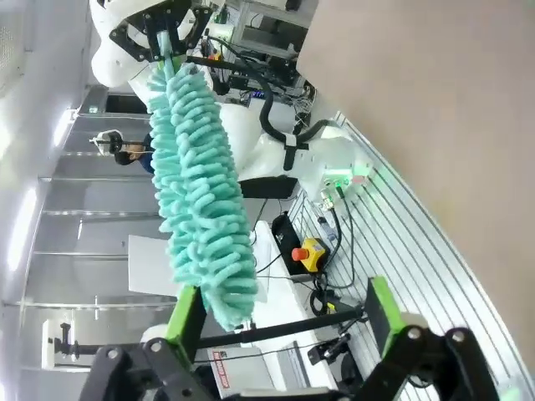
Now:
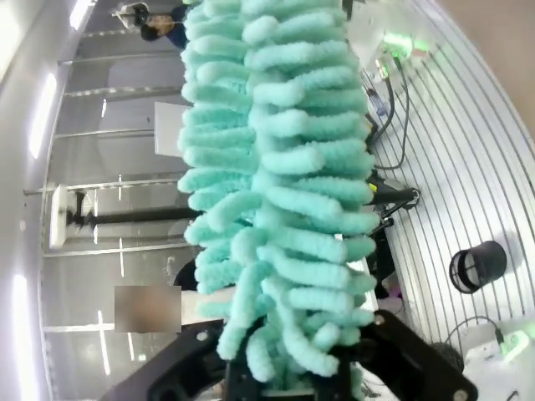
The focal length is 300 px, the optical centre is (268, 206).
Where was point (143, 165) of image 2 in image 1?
[118, 289]
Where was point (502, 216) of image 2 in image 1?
[449, 313]
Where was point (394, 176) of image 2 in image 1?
[349, 294]
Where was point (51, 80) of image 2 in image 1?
[31, 194]
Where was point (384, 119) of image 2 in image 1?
[335, 242]
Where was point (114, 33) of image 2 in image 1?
[91, 155]
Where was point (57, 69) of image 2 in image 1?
[37, 185]
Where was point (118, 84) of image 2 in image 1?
[93, 207]
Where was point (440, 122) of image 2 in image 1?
[383, 240]
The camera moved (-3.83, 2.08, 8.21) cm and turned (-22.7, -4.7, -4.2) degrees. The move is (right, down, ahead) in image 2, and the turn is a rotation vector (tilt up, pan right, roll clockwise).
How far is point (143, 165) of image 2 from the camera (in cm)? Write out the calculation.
Same point in image 1: (118, 289)
Lens distortion: too large to triangulate
Depth by eye ≈ 256.1 cm
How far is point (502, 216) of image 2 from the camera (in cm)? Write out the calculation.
Same point in image 1: (449, 313)
Lens distortion: too large to triangulate
Depth by eye ≈ 43.6 cm
